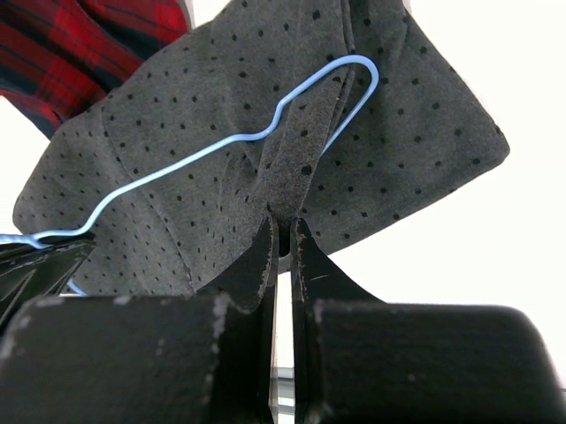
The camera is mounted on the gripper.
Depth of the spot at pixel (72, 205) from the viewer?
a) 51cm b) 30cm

b

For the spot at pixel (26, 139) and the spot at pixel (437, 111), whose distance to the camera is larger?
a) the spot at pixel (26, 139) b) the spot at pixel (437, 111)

a

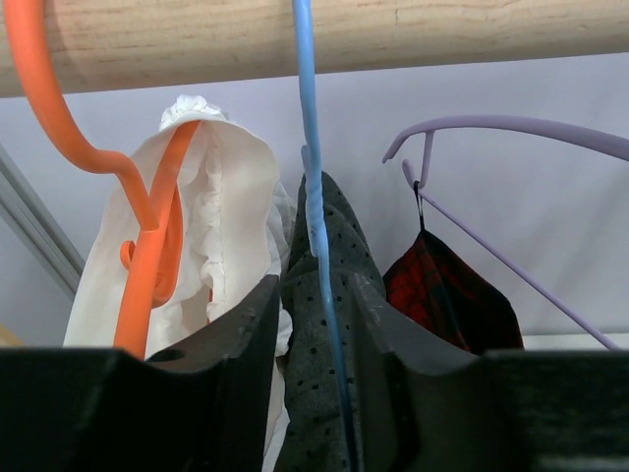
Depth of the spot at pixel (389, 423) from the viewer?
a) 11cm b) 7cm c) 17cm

b

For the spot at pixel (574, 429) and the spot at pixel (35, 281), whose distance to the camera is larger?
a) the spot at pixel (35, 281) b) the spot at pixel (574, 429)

a

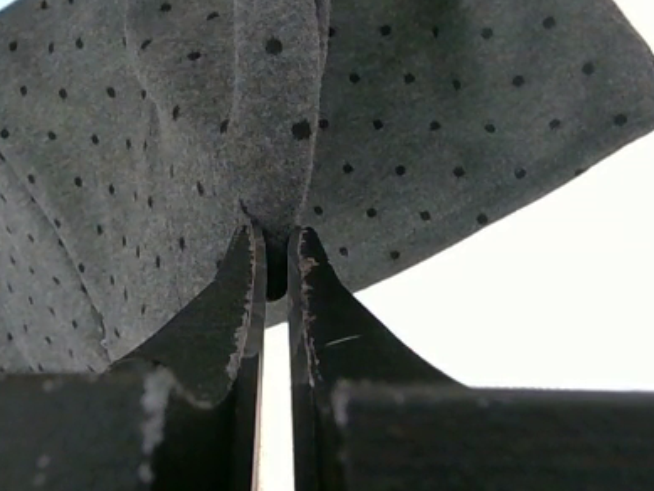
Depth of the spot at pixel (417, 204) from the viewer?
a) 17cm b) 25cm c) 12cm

b

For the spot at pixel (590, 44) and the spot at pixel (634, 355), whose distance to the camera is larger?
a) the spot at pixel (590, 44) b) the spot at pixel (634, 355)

b

